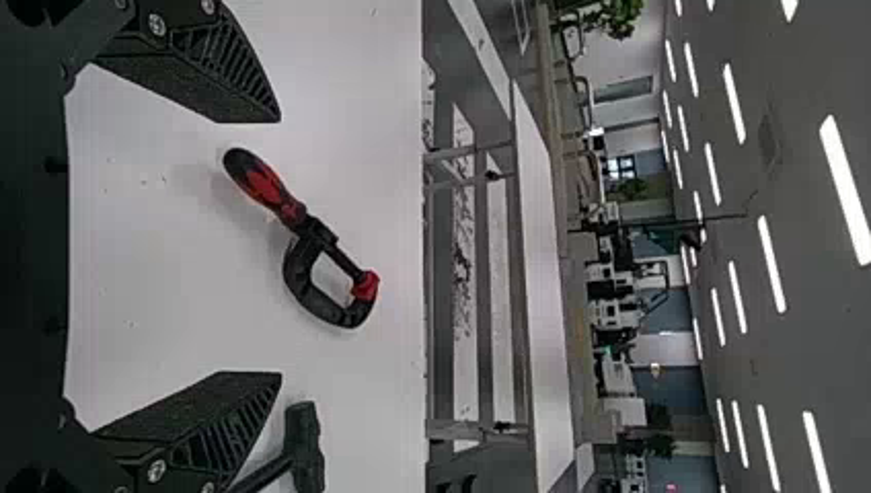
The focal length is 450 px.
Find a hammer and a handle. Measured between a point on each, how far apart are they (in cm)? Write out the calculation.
Hammer: pixel (300, 459), depth ≈ 33.5 cm
Handle: pixel (249, 171), depth ≈ 30.9 cm
Offset across the image ≈ 21.5 cm
Depth offset = 33.5 − 30.9 = 2.6 cm
Total distance = √(offset across the image² + depth offset²) = √(21.5² + 2.6²) = 21.7 cm
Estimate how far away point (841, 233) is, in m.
3.83
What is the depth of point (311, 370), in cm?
39.0
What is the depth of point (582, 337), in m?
7.24
